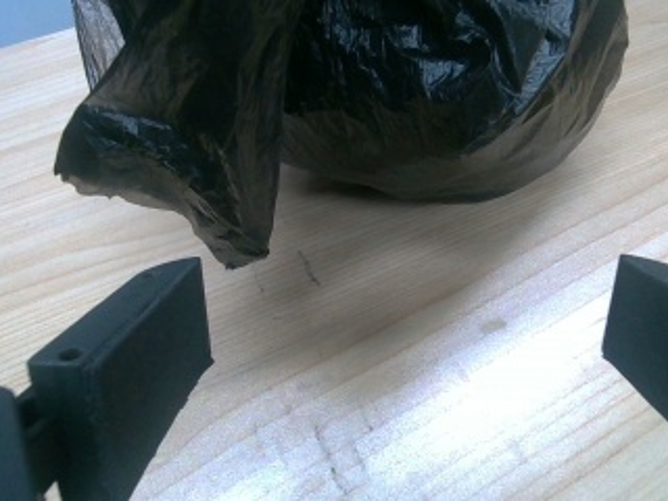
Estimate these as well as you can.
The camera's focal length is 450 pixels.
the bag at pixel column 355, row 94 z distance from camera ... 12.1 cm
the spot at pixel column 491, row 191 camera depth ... 19.0 cm
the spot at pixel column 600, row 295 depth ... 17.1 cm
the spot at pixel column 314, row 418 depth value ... 15.7 cm
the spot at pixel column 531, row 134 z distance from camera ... 14.0 cm
